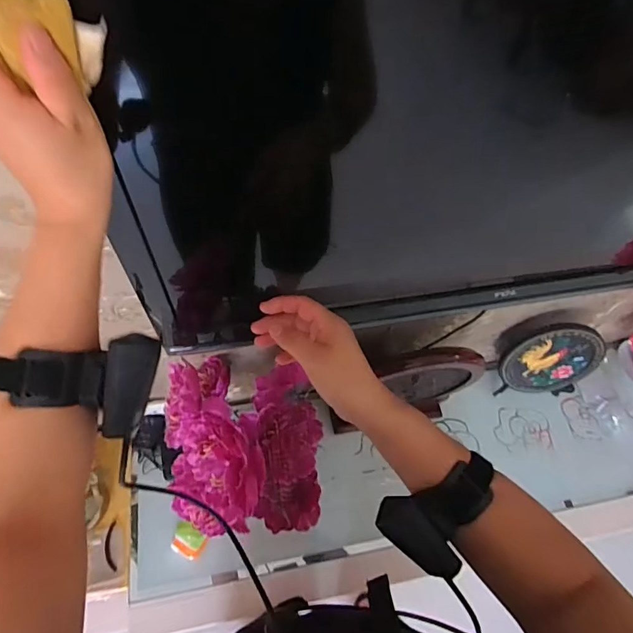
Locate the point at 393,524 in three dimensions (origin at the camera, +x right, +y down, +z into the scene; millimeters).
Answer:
(62, 168, 383)

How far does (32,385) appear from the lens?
0.275m

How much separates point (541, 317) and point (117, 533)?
1.016 m

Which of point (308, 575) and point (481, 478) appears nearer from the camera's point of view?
point (481, 478)

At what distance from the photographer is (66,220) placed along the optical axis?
0.272 meters

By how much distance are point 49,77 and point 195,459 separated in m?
0.464

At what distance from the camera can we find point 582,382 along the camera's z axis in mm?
1107

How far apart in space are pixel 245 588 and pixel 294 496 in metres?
0.248

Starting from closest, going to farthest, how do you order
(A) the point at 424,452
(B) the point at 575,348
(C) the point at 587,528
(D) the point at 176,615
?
(A) the point at 424,452 → (D) the point at 176,615 → (B) the point at 575,348 → (C) the point at 587,528

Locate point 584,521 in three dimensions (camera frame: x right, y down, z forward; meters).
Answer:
(0.714, 0.542, 1.285)

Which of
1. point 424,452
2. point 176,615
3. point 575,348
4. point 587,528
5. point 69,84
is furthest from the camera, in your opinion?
point 587,528

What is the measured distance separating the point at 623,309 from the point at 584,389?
0.207 m

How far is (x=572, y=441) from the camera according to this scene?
1129 millimetres

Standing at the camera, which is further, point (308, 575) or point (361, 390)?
point (308, 575)

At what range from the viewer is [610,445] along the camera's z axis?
1.134 m

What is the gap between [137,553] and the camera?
0.875m

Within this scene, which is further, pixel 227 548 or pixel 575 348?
pixel 575 348

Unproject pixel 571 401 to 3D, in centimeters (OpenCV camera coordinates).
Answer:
(61.2, 19.9, 112.9)

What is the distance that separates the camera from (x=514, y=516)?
0.370 metres

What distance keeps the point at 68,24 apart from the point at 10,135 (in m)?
0.071

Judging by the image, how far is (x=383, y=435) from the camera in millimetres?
380

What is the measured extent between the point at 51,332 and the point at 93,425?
2.95 inches

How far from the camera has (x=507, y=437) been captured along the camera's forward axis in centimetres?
106.7
